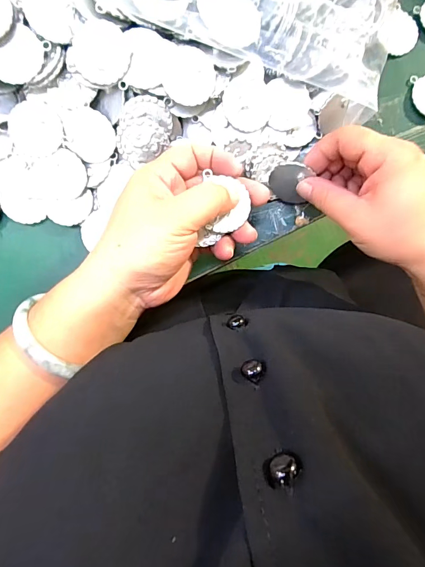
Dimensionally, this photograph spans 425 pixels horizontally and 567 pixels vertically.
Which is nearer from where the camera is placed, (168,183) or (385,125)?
(168,183)

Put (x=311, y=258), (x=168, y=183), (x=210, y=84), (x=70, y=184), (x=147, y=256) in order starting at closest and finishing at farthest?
(x=147, y=256), (x=168, y=183), (x=210, y=84), (x=70, y=184), (x=311, y=258)

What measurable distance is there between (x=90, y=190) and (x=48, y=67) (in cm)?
8.5

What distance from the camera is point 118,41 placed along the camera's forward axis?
0.790ft

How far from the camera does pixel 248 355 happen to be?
0.175 meters

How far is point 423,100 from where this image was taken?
281 mm

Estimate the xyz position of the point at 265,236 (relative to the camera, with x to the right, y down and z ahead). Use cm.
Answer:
(4.4, -3.9, 29.1)

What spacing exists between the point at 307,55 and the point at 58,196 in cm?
21.5

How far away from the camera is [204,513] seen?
0.128 meters

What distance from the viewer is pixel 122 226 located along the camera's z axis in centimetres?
21.0

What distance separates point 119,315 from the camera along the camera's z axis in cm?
22.7

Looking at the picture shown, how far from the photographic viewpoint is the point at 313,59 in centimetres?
25.2

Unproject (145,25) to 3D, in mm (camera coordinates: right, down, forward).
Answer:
(-46, -177, 246)

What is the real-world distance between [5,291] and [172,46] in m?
0.223

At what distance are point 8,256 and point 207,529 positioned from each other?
0.846 ft

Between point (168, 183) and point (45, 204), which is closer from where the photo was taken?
point (168, 183)

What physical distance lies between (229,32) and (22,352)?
0.250 metres

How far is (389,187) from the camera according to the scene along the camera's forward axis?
0.213 meters

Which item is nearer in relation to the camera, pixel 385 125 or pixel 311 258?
pixel 385 125

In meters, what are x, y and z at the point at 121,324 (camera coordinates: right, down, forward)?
(-0.057, 0.025, 0.232)

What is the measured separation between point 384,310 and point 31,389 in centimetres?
41.5

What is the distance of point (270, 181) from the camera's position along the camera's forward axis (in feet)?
0.897

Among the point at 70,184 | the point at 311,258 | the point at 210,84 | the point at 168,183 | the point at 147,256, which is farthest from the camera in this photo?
the point at 311,258
